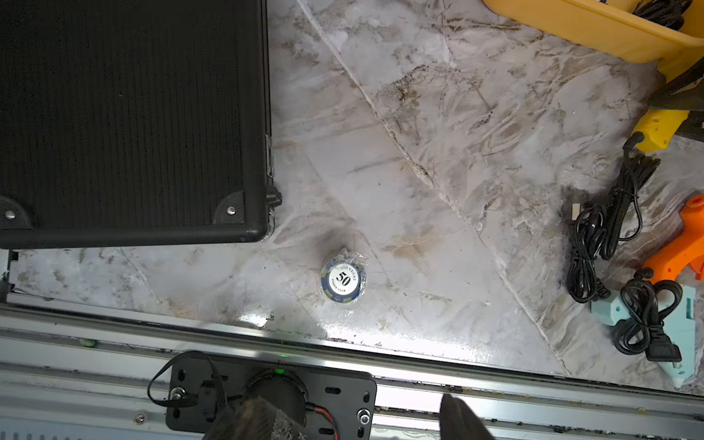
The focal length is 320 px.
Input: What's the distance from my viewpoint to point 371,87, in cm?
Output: 32.1 centimetres
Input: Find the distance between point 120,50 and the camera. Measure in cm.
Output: 24.1 centimetres
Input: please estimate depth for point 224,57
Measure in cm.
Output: 24.8 centimetres
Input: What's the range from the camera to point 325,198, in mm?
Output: 319 millimetres
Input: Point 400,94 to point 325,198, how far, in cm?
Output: 12.2 centimetres
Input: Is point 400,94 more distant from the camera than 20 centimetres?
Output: Yep
